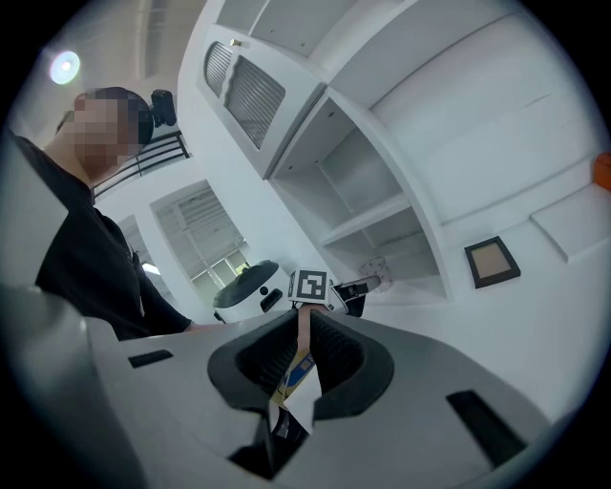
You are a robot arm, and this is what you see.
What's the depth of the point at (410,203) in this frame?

8.4 in

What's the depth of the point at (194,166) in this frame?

59.6 in

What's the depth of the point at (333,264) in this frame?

16.8 in

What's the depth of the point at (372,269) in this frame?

20.0 in

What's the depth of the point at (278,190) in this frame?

16.0 in

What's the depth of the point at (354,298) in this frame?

10.7 in

